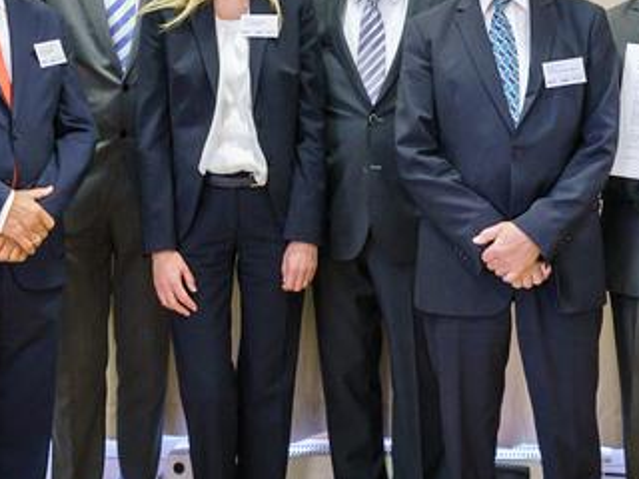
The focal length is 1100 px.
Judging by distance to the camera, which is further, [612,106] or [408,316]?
[408,316]

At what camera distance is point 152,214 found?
9.70ft

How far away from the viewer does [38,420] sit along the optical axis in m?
3.01

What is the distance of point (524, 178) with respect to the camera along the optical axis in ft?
8.57

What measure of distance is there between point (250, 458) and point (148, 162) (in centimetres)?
85

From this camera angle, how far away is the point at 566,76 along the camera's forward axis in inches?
103

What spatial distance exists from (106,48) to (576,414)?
1.73 m

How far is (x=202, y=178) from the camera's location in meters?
2.94

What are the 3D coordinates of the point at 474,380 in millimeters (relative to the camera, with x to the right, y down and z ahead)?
(383, 348, 2711)

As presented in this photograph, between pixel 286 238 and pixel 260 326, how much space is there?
0.80 ft

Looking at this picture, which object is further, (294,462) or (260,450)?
(294,462)

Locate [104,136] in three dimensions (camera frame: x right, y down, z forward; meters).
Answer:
(-0.62, -0.30, 3.32)

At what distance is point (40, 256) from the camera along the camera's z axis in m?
2.90

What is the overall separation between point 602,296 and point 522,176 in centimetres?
37

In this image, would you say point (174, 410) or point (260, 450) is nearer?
point (260, 450)

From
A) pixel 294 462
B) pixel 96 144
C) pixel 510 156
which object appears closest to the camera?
pixel 510 156

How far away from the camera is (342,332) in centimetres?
336

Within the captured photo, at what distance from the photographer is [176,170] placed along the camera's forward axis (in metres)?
2.96

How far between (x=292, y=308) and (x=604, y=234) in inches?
35.2

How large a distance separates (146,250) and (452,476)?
994 mm

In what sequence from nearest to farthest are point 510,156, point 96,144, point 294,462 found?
1. point 510,156
2. point 96,144
3. point 294,462

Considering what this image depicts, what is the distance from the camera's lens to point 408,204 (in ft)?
10.2

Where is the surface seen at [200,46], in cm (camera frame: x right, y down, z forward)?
(-30, -50, 292)
